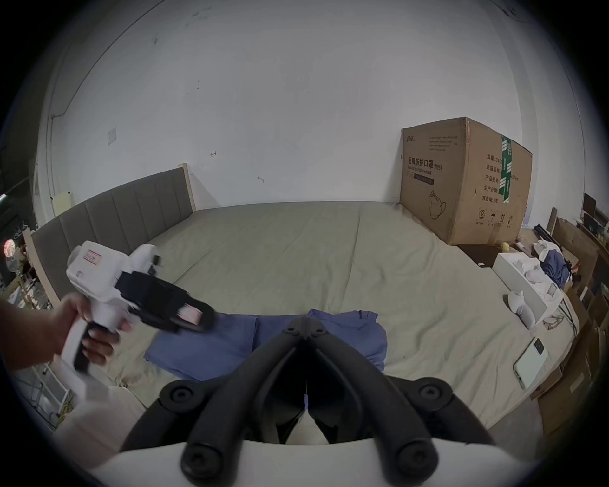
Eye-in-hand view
Who's closer to the camera, point column 307, row 159 or point column 315, row 275?
point column 315, row 275
Roughly how much farther back than point column 242, row 381 is point column 304, row 289? Use centimetres. Digits only.
36.7
Camera-to-point column 403, row 222 range? Use centimetres. Digits only.
77.3
